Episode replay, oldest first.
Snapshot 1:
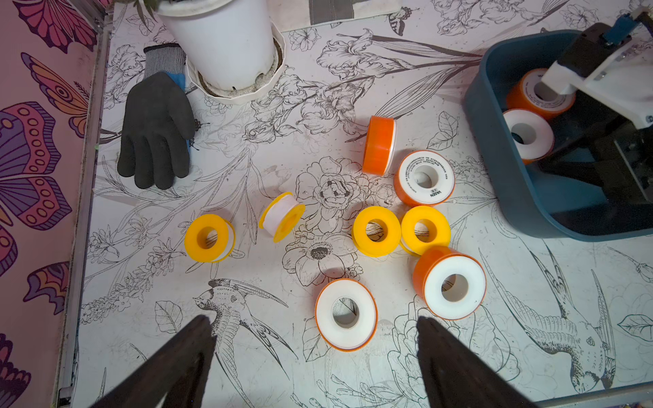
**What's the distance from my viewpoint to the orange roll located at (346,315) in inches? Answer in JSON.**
{"answer_in": 11.2}

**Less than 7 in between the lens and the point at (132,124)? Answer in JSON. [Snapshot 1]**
{"answer": false}

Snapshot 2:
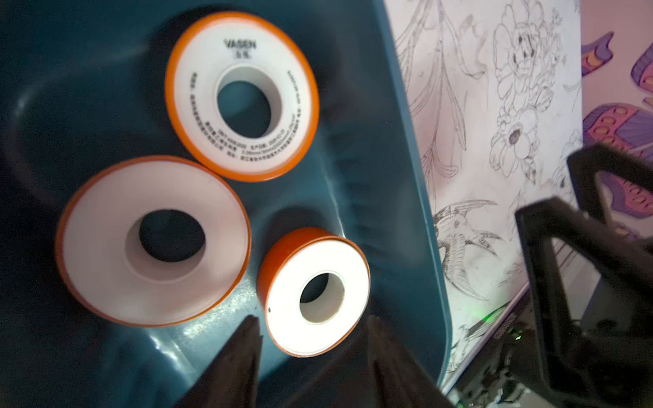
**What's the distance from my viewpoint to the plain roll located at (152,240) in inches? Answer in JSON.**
{"answer_in": 4.6}

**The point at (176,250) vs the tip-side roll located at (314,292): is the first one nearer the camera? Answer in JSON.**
{"answer": true}

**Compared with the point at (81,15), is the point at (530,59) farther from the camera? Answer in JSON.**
{"answer": true}

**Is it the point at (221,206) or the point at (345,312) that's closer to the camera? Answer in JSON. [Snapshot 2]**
{"answer": "point at (221,206)"}

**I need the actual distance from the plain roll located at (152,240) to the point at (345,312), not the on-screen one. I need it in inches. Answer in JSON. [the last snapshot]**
{"answer_in": 4.5}

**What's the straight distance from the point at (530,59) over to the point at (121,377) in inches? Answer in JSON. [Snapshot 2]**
{"answer_in": 16.4}

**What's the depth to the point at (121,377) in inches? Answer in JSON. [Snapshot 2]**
{"answer_in": 4.5}

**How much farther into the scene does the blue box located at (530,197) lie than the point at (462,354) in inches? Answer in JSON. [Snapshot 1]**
{"answer_in": 7.1}

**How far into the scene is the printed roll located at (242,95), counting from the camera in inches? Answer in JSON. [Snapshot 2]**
{"answer_in": 4.9}

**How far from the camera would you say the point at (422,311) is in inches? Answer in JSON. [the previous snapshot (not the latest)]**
{"answer_in": 11.0}

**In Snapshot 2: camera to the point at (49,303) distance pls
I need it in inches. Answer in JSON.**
{"answer_in": 3.7}

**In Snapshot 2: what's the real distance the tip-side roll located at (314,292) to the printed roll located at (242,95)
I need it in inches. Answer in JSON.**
{"answer_in": 4.8}

